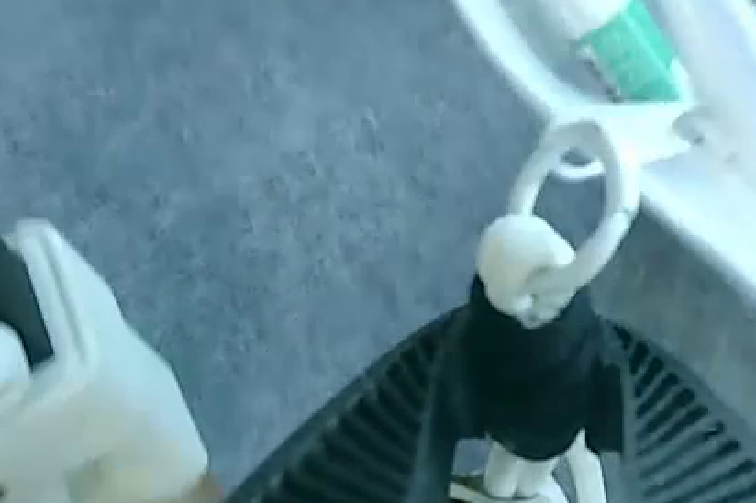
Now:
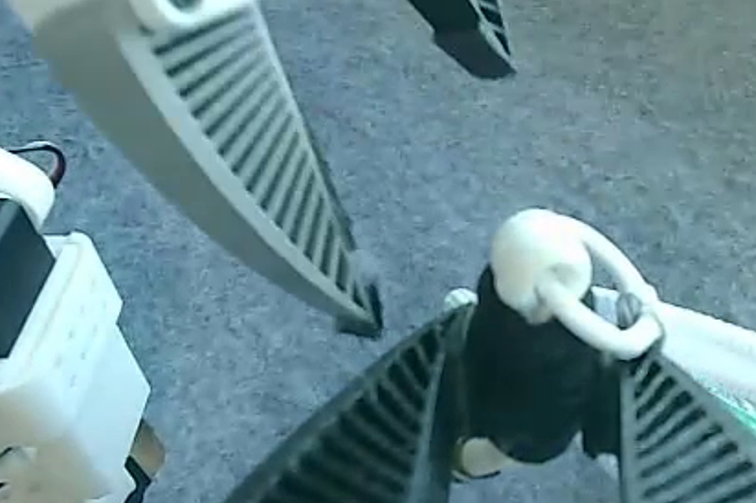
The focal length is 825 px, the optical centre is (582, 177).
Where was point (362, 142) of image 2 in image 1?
[487, 133]
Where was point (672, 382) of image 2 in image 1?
on the gripper
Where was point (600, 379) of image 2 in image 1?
on the gripper
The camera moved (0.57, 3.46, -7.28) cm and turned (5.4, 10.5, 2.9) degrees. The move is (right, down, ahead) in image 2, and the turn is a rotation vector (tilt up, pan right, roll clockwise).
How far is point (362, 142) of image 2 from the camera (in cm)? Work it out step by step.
Same point in image 1: (487, 133)
Lens distortion: small
With the camera's turn undone = (487, 133) rotated by (-5.4, -10.5, -2.9) degrees = (328, 220)
Disparity in y = 220 - 142 = 78 px
Pixels from centre = 220 - 177 = 43 px
Depth = (focal length * move down - pixels from centre * move ahead) / disparity = (825 * 3.46 - 43 * (-7.28)) / 78 = (2854.5 - (-313.04)) / 78 = 3167.54 / 78 = 40.6 cm
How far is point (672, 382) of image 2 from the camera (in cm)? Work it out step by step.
Same point in image 1: it moves with the camera, so can't triangulate
Estimated depth: about 10.9 cm
